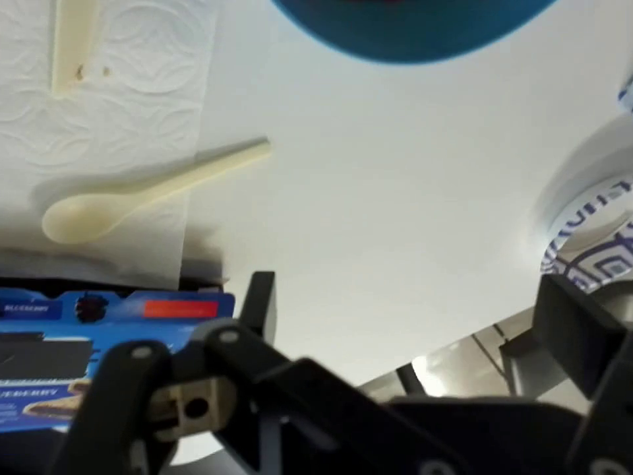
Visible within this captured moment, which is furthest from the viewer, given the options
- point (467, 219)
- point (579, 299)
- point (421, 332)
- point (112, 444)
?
point (421, 332)

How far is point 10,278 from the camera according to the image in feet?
1.046

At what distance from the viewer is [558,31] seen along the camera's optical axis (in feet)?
1.004

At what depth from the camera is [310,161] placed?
32.6 cm

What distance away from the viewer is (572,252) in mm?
492

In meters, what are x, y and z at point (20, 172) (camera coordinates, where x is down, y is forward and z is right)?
(-0.037, 0.273, -0.168)

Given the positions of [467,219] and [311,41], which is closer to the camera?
[311,41]

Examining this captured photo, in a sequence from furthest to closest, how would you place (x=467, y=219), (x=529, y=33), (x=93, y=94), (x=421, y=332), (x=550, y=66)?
(x=421, y=332)
(x=467, y=219)
(x=550, y=66)
(x=529, y=33)
(x=93, y=94)

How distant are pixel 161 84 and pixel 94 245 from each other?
0.410ft

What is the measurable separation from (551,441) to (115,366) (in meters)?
0.086

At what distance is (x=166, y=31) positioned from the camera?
0.242 meters

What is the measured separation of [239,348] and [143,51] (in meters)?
0.194

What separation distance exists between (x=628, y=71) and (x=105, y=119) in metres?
0.351

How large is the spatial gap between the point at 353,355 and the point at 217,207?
27.7 cm

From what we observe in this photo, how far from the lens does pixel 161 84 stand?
0.261 m

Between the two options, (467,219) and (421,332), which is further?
(421,332)

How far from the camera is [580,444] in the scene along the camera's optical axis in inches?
2.91

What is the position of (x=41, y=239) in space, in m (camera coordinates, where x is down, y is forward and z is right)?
(0.001, 0.309, -0.176)

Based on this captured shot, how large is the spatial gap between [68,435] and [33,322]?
0.856ft

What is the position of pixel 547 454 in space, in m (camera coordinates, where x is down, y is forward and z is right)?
(0.037, 0.082, 0.039)

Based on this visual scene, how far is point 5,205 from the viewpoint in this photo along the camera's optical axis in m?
0.286

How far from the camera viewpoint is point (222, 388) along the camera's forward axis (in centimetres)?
11.1

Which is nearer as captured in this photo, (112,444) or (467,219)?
(112,444)
